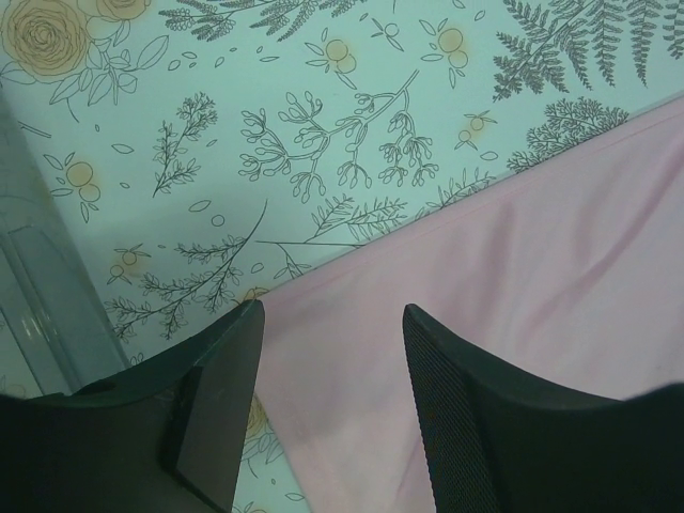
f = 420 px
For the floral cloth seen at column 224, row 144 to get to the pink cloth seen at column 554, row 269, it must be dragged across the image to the right.
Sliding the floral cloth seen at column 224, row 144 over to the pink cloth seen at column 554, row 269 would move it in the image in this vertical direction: down.
